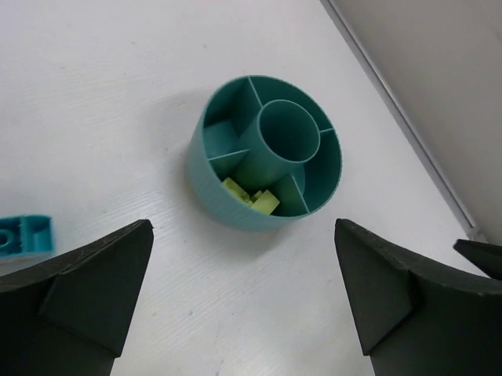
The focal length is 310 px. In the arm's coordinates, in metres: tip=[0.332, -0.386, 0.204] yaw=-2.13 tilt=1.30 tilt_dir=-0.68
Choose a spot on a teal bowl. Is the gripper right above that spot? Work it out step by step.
Teal bowl: pixel (263, 146)
Where the gripper would land: (175, 272)
Offset right in the image ≈ 0.045 m
Offset up in the image ≈ 0.091 m
Image right, in the arm's axes = (cos(yaw), sin(yaw)) = (cos(-2.13), sin(-2.13)) = (-0.531, -0.848)
Image up, in the arm's axes = (-sin(yaw), cos(yaw)) = (0.848, -0.531)
Move = offset right × image right + offset up × image up = 0.045 × (-0.531, -0.848) + 0.091 × (0.848, -0.531) = (0.053, -0.086) m
New position = tip + move = (0.332, -0.386) + (0.053, -0.086) = (0.385, -0.472) m
Length of the move = √(0.053² + (-0.086)²) = 0.101 m
Lined up (within 0.02 m)? 0.101 ≥ 0.02, so no
